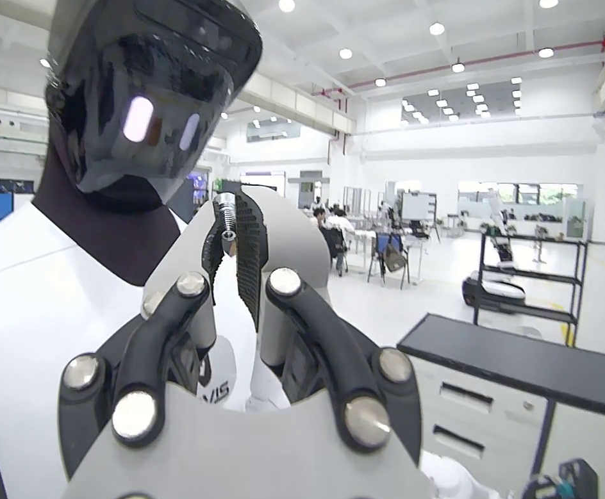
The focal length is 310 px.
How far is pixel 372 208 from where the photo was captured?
708.6 cm

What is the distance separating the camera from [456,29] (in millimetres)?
4878

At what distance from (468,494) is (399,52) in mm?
6614

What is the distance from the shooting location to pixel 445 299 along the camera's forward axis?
433.2 cm

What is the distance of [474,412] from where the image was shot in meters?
0.903

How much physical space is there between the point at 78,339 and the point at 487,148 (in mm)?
7566

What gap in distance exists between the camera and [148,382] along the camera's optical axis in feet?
0.207

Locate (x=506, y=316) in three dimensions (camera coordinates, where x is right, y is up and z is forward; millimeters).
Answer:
(2210, -733, 3745)

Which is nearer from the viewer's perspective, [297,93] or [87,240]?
[87,240]

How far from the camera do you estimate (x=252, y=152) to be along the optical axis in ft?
23.743

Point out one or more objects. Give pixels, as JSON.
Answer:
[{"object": "small threaded metal bolt", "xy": [227, 220]}]

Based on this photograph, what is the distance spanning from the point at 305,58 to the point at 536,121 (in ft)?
15.047

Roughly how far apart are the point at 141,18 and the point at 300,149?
7413 millimetres

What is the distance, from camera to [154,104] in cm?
23.0

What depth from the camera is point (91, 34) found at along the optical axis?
17.8 centimetres

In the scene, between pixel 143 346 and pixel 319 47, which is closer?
pixel 143 346

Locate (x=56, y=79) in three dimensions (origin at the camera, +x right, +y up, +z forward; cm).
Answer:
(-19.7, 13.4, 20.5)
